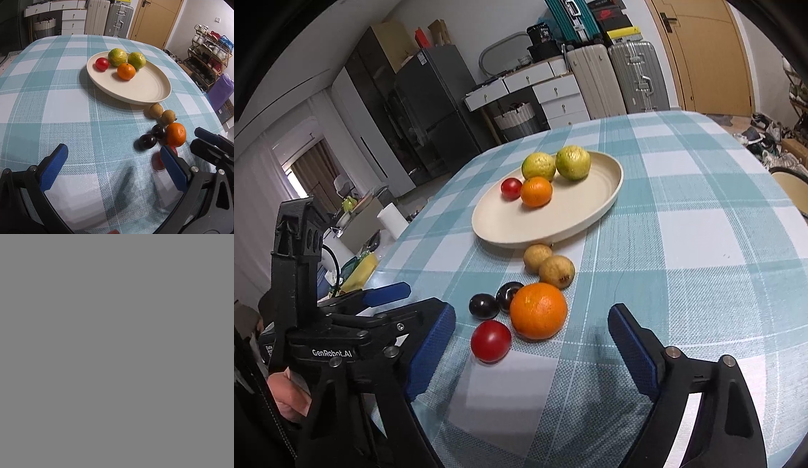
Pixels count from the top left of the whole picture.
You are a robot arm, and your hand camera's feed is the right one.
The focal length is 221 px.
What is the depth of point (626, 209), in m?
0.214
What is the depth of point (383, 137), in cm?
210.3
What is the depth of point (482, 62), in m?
1.550
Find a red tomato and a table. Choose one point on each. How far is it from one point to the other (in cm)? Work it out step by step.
Red tomato: pixel (511, 188), depth ≈ 30.2 cm
Table: pixel (700, 234), depth ≈ 15.4 cm
Gap in the image plane ≈ 19.3 cm
Depth gap = 30.2 − 15.4 = 14.8 cm
Straight-line distance = √(gap in the image plane² + depth gap²) = √(19.3² + 14.8²) = 24.3 cm
